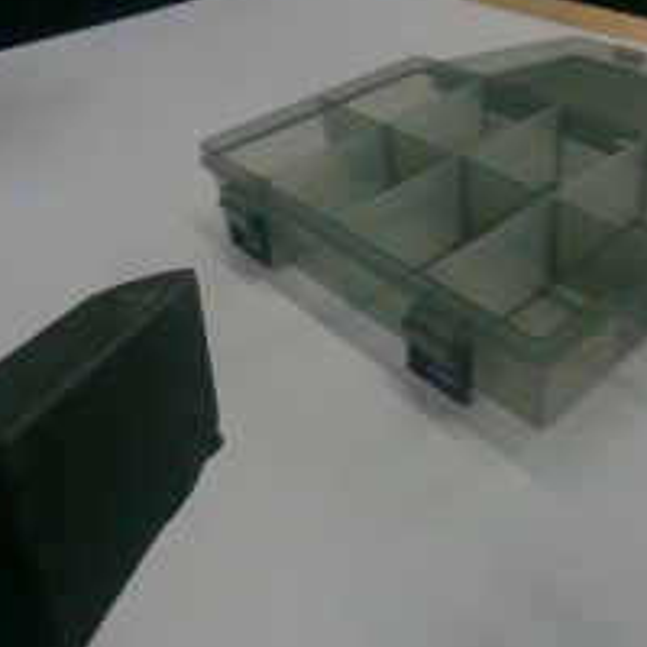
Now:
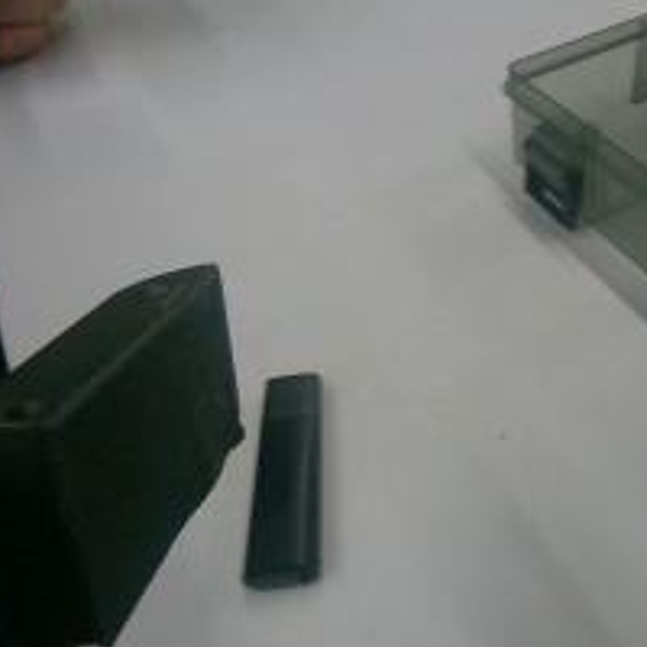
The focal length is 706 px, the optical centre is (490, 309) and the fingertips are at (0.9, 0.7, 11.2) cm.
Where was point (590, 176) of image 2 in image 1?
[270, 219]
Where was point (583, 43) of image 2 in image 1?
[268, 120]
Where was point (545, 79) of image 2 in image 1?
[237, 152]
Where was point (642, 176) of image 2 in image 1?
[299, 210]
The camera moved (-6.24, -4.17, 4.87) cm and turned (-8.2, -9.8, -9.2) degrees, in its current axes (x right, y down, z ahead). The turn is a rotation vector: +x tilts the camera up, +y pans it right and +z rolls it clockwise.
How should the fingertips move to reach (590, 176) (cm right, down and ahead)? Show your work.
Same point in image 1: (270, 219)
Lens distortion: small
Corrected for the turn = (270, 219) rotated by (8.2, 9.8, 9.2) degrees = (417, 94)
Parallax in x = 417 − 590 = -173 px
Pixels from centre = 417 − 490 = -73 px
Depth = (focal length × move right − pixels from centre × move ahead) ÷ parallax = (706 × (-6.24) − (-73) × 4.87) ÷ (-173) = (-4405.44 − (-355.51)) ÷ (-173) = -4049.93 ÷ (-173) = 23.4 cm
Right of the camera = (x − centre x) × depth ÷ focal length = (590 − 490) × 23.4 ÷ 706 = 3.3 cm
Down from the camera = (y − centre y) × depth ÷ focal length = (176 − 309) × 23.4 ÷ 706 = -4.4 cm
From the fingertips = (right, down, depth) − fingertips = (3.3, -4.4, 23.4) − (0.9, 0.7, 11.2) = (2.4, -5.1, 12.2) cm
Would closing now pinch that exact spot? no
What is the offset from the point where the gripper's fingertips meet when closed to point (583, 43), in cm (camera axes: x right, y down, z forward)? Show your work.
Same point in image 1: (268, 120)
Lens distortion: small
Corrected for the turn = (268, 120) rotated by (8.2, 9.8, 9.2) degrees = (428, -9)
Parallax in x = 428 − 583 = -155 px
Pixels from centre = 428 − 490 = -62 px
Depth = (focal length × move right − pixels from centre × move ahead) ÷ parallax = (706 × (-6.24) − (-62) × 4.87) ÷ (-155) = (-4405.44 − (-301.94)) ÷ (-155) = -4103.5 ÷ (-155) = 26.5 cm
Right of the camera = (x − centre x) × depth ÷ focal length = (583 − 490) × 26.5 ÷ 706 = 3.5 cm
Down from the camera = (y − centre y) × depth ÷ focal length = (43 − 309) × 26.5 ÷ 706 = -10.0 cm
From the fingertips = (right, down, depth) − fingertips = (3.5, -10.0, 26.5) − (0.9, 0.7, 11.2) = (2.6, -10.7, 15.3) cm
Would closing now pinch that exact spot? no
